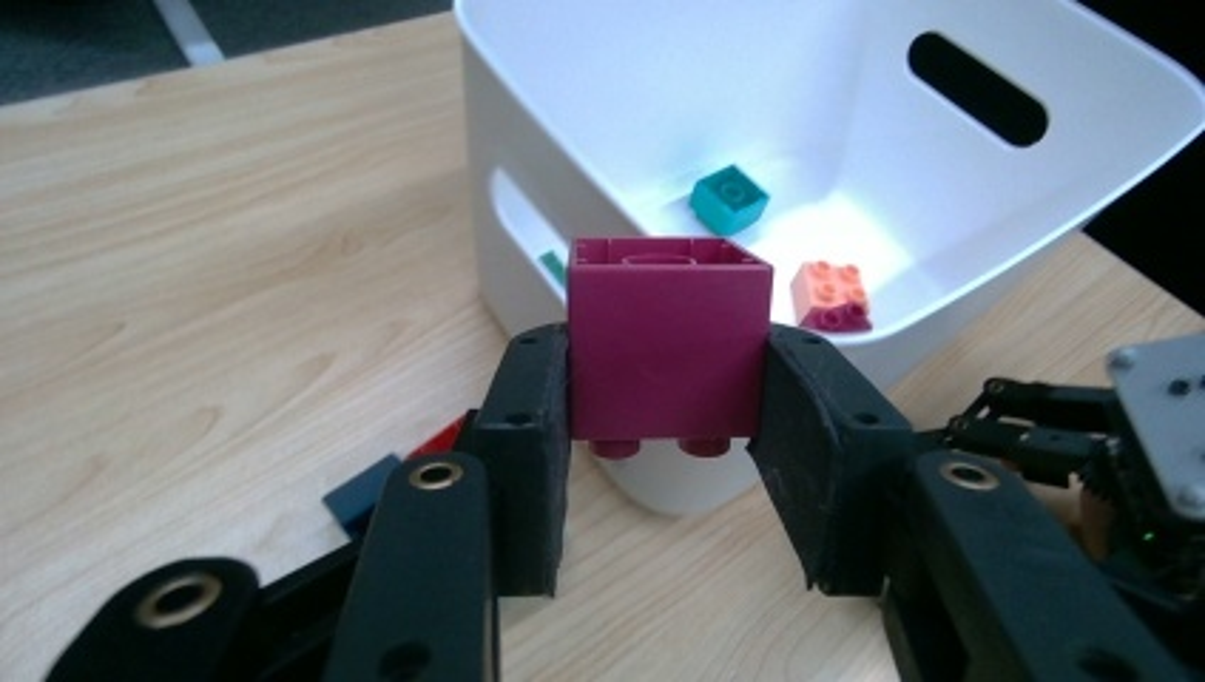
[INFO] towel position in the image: Not in frame
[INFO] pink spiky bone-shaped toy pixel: Can't see any pink spiky bone-shaped toy
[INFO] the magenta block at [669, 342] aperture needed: 3.0 cm
